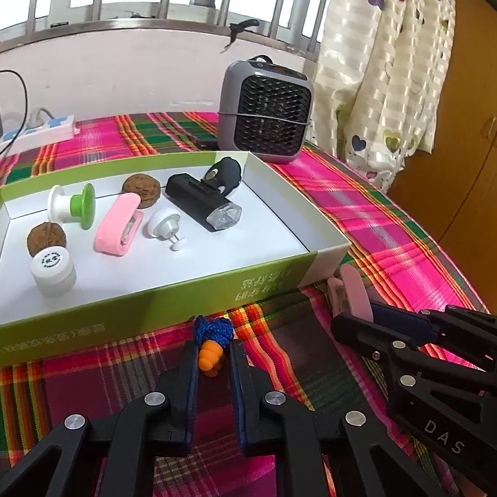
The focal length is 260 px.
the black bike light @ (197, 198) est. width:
0.030 m
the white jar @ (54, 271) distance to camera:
0.127 m
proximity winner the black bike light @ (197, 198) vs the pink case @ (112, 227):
the pink case
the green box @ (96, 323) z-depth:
0.107 m
